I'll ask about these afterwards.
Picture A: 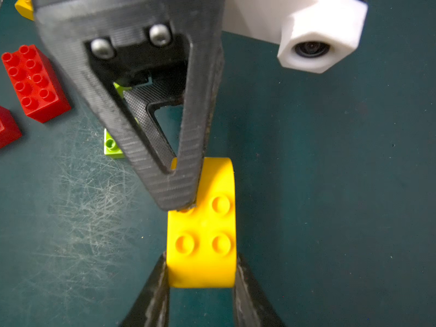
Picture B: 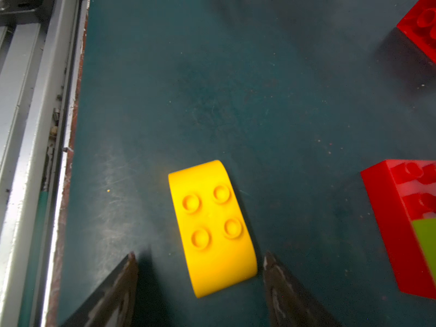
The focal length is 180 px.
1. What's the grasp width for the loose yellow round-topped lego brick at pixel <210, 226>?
3.2 cm.
